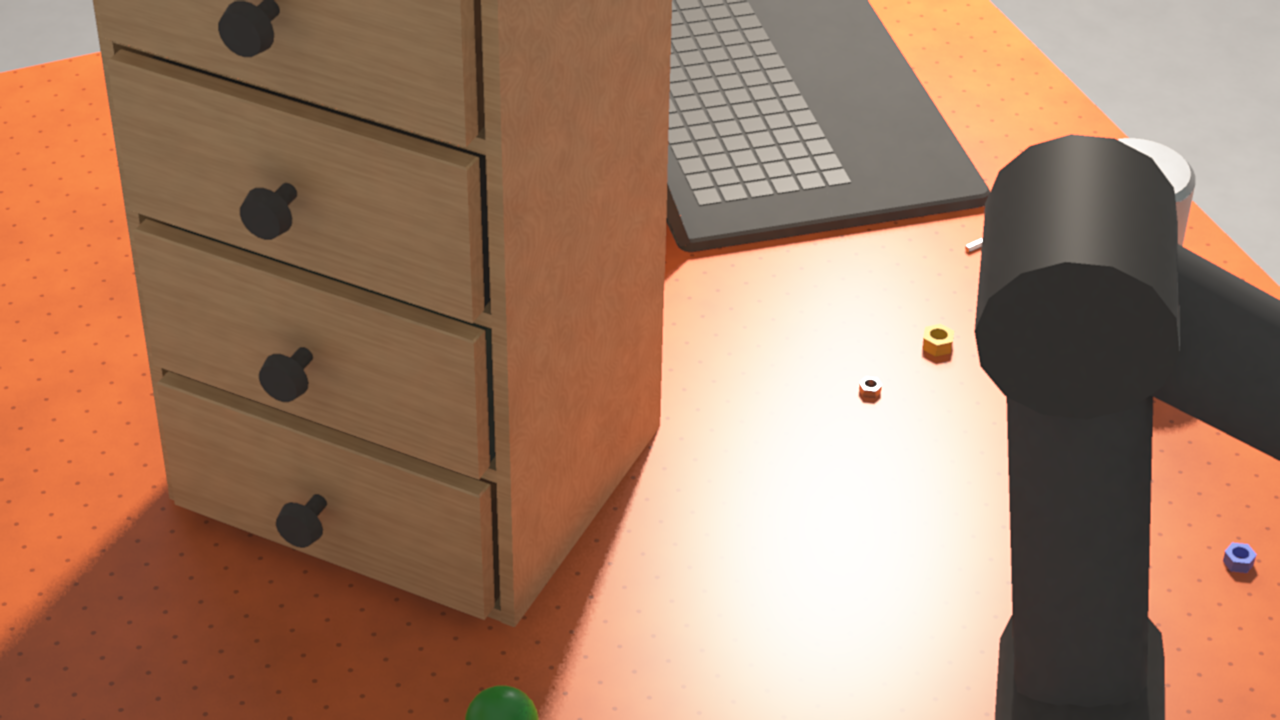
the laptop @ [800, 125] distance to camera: 1.7 m
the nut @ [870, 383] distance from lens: 1.5 m
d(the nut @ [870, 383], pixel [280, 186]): 0.5 m
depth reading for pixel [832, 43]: 1.8 m
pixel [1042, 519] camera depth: 1.0 m
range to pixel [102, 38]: 1.2 m
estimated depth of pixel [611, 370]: 1.4 m
